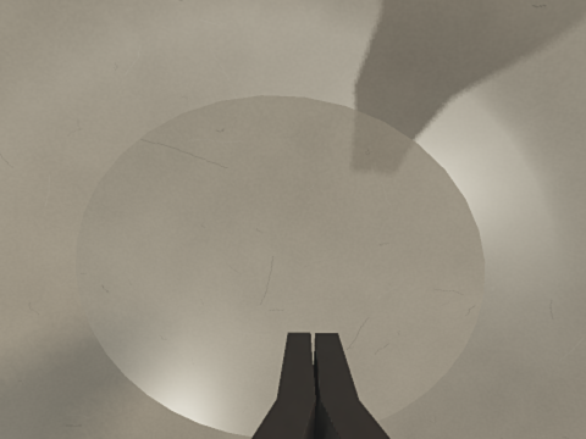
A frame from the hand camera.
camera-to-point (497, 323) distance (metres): 0.141
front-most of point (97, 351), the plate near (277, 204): plate near (277, 204)
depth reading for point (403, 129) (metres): 0.119
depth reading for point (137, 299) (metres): 0.143
